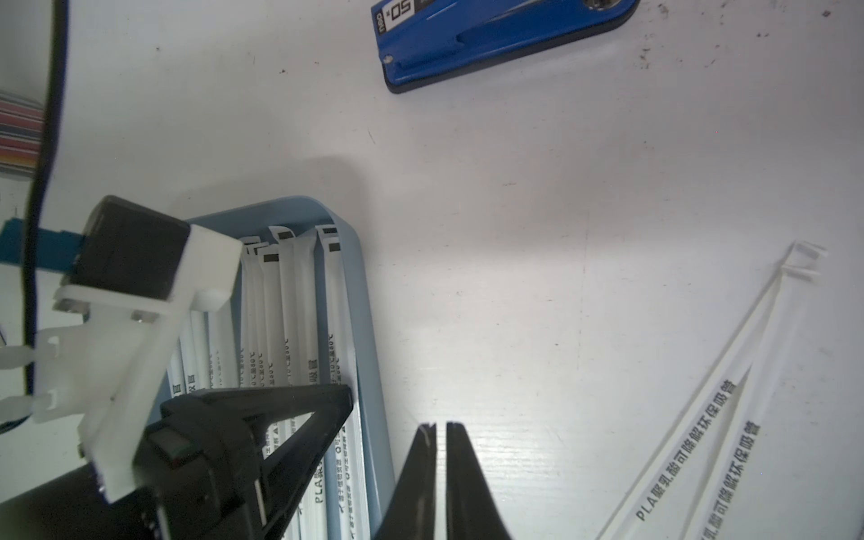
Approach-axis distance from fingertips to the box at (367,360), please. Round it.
0.09 meters
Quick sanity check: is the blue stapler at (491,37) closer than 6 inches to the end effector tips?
no
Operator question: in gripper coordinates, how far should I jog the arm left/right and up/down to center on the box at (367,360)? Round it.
left by 0.04 meters, down by 0.05 meters
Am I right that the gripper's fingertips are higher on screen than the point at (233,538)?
yes
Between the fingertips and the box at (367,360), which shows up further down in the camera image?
the fingertips
